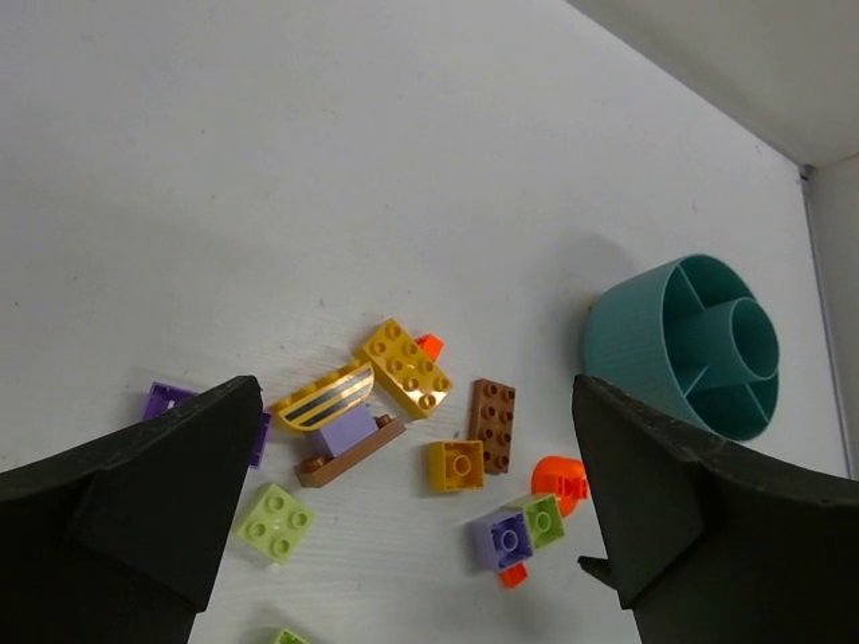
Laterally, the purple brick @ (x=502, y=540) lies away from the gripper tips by 5.2cm to the right.
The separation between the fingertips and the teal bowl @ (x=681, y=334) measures 31.9cm.
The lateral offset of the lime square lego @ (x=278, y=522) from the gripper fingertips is 7.8cm to the left.
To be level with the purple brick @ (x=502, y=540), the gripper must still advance 2.8cm.
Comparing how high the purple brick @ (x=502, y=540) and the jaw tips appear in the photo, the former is lower.
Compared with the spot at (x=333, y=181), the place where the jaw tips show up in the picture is lower.
